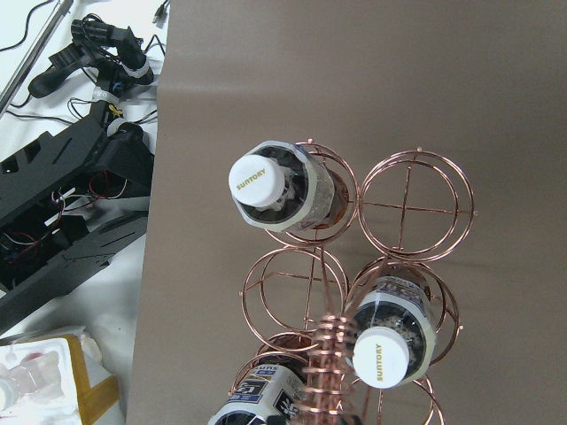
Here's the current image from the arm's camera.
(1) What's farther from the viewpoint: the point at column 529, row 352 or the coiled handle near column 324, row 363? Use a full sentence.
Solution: Measured from the camera, the farther of the point at column 529, row 352 and the coiled handle near column 324, row 363 is the point at column 529, row 352.
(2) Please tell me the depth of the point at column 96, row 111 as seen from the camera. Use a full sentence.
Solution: From the lens, the point at column 96, row 111 is about 63.8 centimeters away.
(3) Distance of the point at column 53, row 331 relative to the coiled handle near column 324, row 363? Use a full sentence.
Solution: The distance from the coiled handle near column 324, row 363 to the point at column 53, row 331 is 56.3 centimeters.
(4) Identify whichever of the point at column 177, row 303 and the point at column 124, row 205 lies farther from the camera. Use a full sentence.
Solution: In this photo, of the point at column 177, row 303 and the point at column 124, row 205, the more distant one is the point at column 124, row 205.
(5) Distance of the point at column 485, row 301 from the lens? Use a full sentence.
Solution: Along the camera's viewing axis, the point at column 485, row 301 is 49.6 centimeters out.
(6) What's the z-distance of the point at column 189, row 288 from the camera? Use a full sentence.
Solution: The z-distance from the camera to the point at column 189, row 288 is 57.2 centimeters.
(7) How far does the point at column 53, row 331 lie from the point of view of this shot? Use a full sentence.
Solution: Seen from the camera, the point at column 53, row 331 lies at a depth of 65.9 centimeters.
